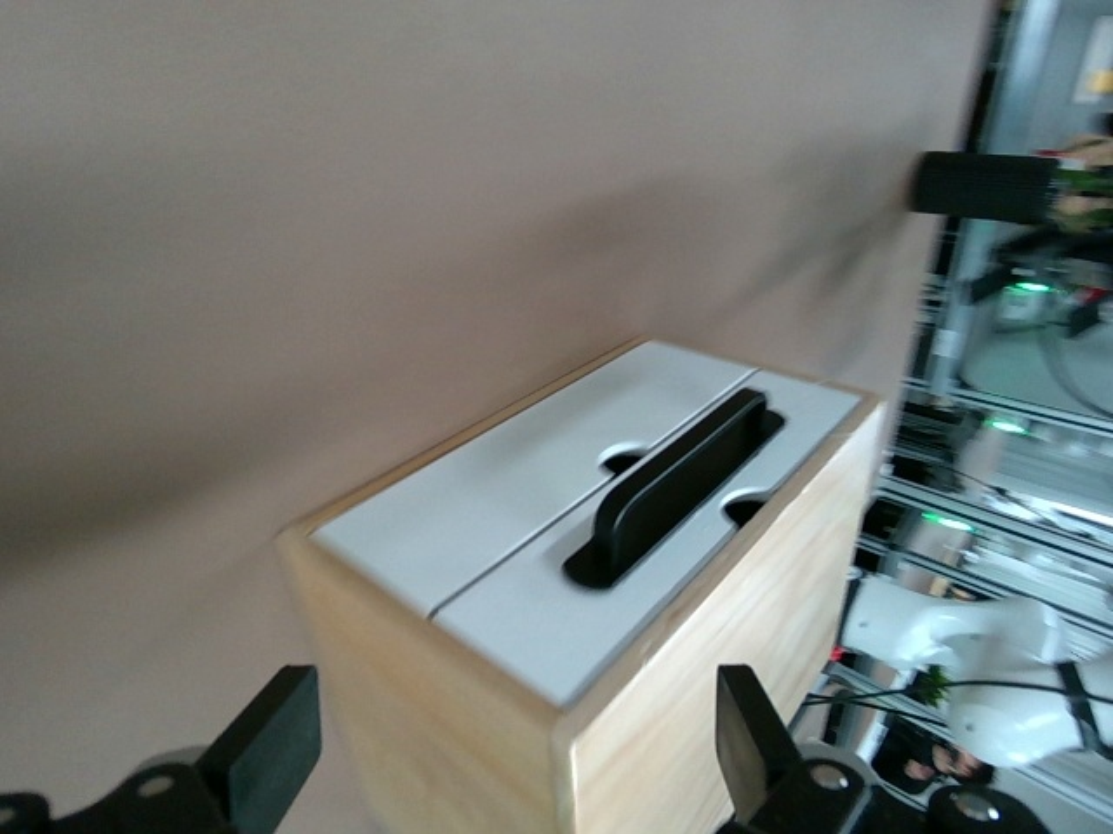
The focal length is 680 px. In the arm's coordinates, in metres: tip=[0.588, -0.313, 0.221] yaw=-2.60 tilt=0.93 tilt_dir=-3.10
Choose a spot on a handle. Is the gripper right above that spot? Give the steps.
Handle: pixel (670, 489)
Going straight down, the gripper lands at: (141, 416)
Offset right in the picture: about 0.179 m
Offset up in the picture: about -0.062 m
Picture right, in the arm's axes = (cos(yaw), sin(yaw)) = (cos(-2.60), sin(-2.60)) = (-0.857, -0.516)
Picture up, in the arm's axes = (-sin(yaw), cos(yaw)) = (0.516, -0.857)
Move = offset right * picture right + offset up * picture up = 0.179 * (-0.857, -0.516) + (-0.062) * (0.516, -0.857) = (-0.185, -0.039) m
Target = tip + move = (0.588, -0.313) + (-0.185, -0.039) = (0.403, -0.352) m
Length of the move = sqrt((-0.185)^2 + (-0.039)^2) = 0.189 m
Lined up (within 0.02 m)? 0.189 >= 0.02, so no
